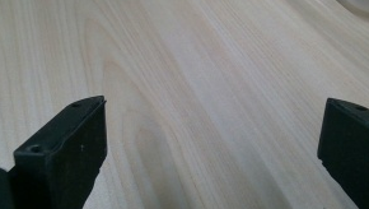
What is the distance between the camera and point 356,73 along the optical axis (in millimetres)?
153

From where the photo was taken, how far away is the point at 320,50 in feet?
0.532

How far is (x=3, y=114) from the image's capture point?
0.151 m

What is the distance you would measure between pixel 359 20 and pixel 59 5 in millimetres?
204

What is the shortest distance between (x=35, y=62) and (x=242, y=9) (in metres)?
0.137

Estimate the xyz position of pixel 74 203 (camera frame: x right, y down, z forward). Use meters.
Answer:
(-0.028, 0.025, 0.072)

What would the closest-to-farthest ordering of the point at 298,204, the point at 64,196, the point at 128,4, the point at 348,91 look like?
the point at 64,196
the point at 298,204
the point at 348,91
the point at 128,4

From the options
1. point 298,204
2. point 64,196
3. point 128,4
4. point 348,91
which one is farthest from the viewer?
point 128,4

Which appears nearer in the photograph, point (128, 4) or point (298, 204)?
point (298, 204)

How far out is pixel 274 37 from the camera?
169mm

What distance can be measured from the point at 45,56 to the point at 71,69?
0.022m

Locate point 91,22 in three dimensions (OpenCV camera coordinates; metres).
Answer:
(-0.063, -0.056, 0.184)

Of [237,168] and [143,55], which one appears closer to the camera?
[237,168]

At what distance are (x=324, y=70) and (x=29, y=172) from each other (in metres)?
0.151

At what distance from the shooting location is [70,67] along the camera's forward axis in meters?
0.166

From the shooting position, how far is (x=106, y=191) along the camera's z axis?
0.417 ft

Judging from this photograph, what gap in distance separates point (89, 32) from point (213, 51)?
82mm

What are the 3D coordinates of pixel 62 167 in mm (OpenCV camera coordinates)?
(-29, 15, 66)

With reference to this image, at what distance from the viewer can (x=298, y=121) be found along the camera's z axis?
0.458ft

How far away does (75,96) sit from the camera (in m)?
0.154

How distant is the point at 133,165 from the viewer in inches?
5.22

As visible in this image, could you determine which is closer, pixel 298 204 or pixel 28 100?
pixel 298 204
